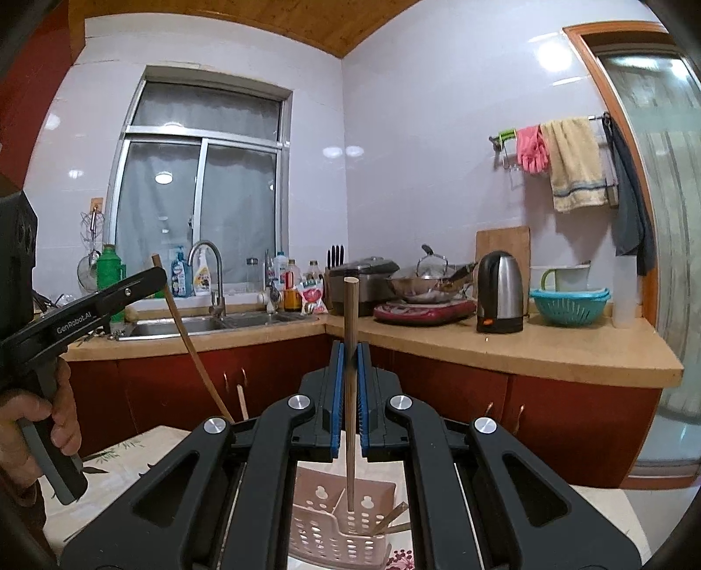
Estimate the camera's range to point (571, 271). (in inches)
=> 25.2
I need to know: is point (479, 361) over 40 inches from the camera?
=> No
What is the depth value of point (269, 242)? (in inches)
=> 65.8
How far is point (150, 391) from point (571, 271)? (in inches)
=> 54.6
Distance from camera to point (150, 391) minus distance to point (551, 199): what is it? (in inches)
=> -7.1
